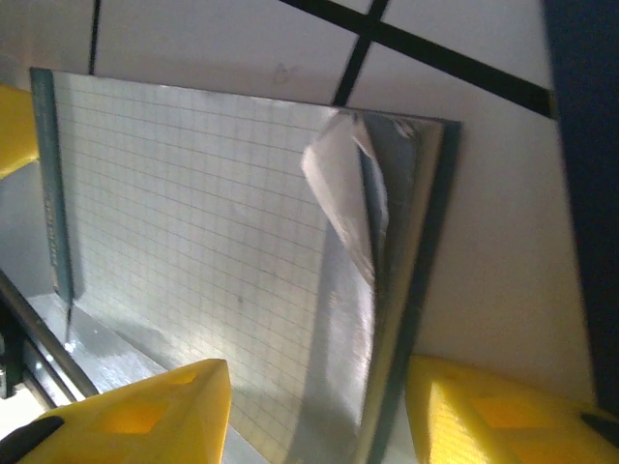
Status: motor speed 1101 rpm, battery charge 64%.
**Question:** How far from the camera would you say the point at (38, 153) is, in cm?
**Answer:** Close to 15.8 cm.

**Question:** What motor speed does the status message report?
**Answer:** 1101 rpm

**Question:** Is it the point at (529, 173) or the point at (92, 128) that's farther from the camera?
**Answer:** I'd go with the point at (92, 128).

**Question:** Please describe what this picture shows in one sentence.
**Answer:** The picture shows an open notebook of squared paper with a curled page corner, lying on a pale tiled surface with dark lines, with yellow gripper fingers visible at the edge of the view.

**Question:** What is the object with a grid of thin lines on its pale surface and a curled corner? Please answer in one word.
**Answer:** Notebook

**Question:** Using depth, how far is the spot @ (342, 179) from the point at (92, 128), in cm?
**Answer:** roughly 9.8 cm

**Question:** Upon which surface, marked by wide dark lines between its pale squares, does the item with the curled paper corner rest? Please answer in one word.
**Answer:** Tiles

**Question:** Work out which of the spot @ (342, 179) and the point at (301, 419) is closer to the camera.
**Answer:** The spot @ (342, 179) is closer to the camera.

